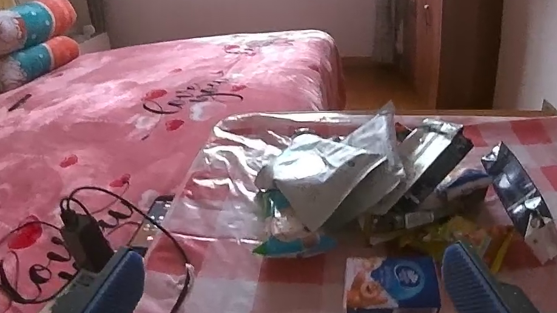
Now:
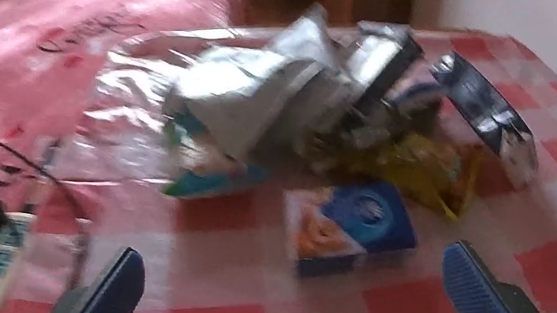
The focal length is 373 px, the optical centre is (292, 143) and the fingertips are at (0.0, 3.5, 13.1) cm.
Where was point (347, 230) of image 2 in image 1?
[387, 289]
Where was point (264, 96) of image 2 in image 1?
[335, 182]
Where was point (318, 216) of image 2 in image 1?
[367, 278]
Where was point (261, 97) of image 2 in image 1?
[333, 183]
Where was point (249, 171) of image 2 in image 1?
[321, 241]
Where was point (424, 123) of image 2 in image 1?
[469, 207]
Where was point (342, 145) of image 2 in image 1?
[395, 225]
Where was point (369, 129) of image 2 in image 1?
[418, 213]
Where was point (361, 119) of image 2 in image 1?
[416, 204]
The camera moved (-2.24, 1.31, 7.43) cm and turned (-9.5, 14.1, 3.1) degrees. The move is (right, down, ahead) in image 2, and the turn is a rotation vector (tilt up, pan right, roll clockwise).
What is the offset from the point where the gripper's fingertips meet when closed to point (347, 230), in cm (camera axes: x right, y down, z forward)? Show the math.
In image 1: (387, 289)
Lens distortion: too large to triangulate
Depth ≈ 20.8 cm
Right of the camera ≈ 3.2 cm
Down from the camera ≈ 5.0 cm
Offset = (right, down, depth) - fingertips = (3.2, 5.0, 20.8) - (0.0, 3.5, 13.1) = (3.2, 1.5, 7.7) cm
Between the fingers? no
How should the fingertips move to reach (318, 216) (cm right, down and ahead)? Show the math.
In image 1: (367, 278)
Lens distortion: too large to triangulate
Depth ≈ 21.5 cm
Right of the camera = (x - centre x) · depth / focal length = (318 - 292) · 21.5 / 373 = 1.5 cm
Down from the camera = (y - centre y) · depth / focal length = (216 - 143) · 21.5 / 373 = 4.2 cm
Offset = (right, down, depth) - fingertips = (1.5, 4.2, 21.5) - (0.0, 3.5, 13.1) = (1.5, 0.7, 8.4) cm
Between the fingers? no
